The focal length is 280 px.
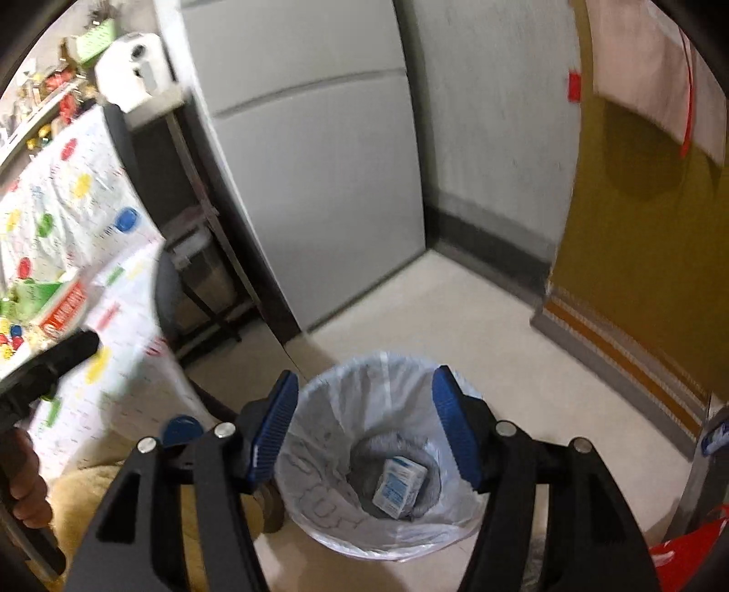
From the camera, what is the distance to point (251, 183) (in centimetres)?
47.6

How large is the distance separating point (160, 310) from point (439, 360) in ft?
1.963

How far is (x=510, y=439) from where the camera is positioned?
0.222 ft

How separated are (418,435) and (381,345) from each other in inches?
12.01

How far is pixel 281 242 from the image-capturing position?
590mm

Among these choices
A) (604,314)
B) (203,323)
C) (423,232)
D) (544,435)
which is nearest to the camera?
(544,435)

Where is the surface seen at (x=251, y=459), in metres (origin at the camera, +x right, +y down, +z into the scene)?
(-0.030, 0.041, 0.064)

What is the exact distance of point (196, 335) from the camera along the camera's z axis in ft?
2.508

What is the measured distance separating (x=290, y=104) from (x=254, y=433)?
570 millimetres

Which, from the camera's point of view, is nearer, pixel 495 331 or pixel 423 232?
pixel 495 331

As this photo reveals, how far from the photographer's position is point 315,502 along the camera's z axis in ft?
0.956

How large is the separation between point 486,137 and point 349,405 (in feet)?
2.304

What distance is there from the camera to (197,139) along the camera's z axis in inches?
18.88

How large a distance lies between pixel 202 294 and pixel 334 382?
560 millimetres

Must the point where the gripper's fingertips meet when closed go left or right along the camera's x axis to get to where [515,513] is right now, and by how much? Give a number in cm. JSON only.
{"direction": "right", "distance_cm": 3.3}

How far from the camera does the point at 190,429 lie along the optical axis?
22.4cm

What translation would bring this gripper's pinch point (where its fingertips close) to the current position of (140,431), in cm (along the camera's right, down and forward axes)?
(-21.5, 8.2, 5.5)

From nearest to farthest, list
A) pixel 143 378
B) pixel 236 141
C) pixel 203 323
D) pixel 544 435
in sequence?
pixel 143 378, pixel 236 141, pixel 544 435, pixel 203 323

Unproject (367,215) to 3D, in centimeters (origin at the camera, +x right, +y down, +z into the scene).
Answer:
(0.9, -24.0, 70.5)

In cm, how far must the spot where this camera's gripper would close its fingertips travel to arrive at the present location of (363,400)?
30.3

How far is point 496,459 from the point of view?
0.210ft

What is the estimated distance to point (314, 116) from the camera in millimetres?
471

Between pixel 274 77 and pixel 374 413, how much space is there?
2.079ft

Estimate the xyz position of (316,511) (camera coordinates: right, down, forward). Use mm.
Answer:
(-58, 250, 275)

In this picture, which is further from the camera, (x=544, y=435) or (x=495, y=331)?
(x=495, y=331)

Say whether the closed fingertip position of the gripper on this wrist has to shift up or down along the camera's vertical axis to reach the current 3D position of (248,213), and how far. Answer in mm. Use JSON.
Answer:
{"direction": "up", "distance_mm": 225}

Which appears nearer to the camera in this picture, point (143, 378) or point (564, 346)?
point (143, 378)
